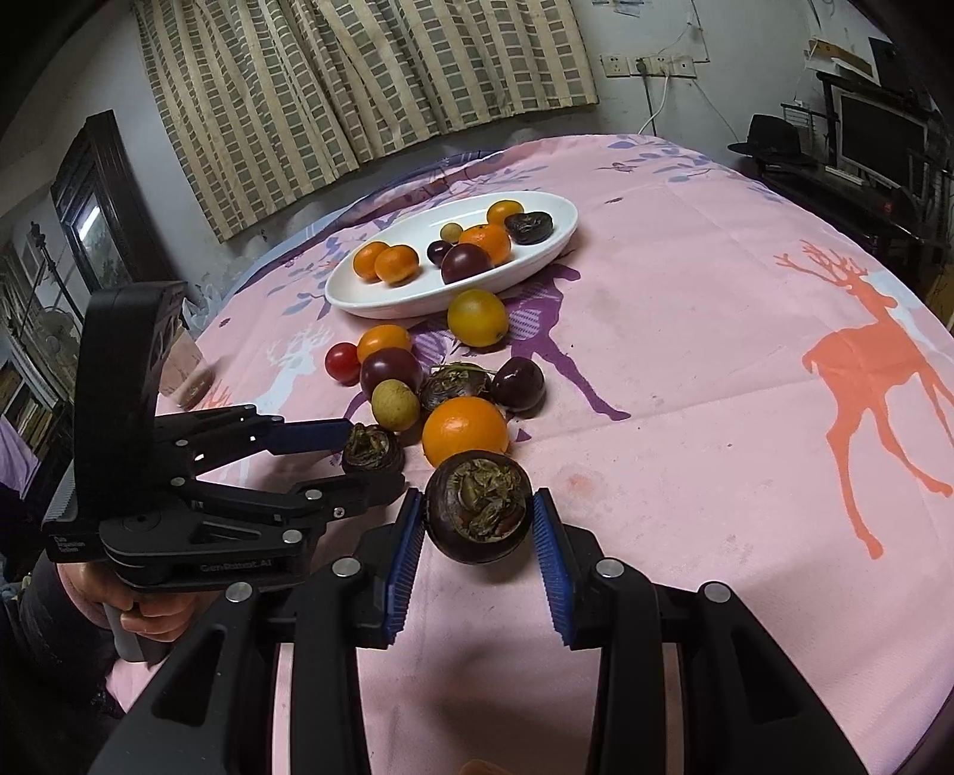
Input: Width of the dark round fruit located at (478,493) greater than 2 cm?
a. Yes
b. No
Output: a
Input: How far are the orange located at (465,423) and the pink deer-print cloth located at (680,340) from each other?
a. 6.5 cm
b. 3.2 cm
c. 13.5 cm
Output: c
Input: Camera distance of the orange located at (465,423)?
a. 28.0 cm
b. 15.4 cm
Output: b
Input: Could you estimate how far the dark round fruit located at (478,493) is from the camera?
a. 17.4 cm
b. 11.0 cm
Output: b
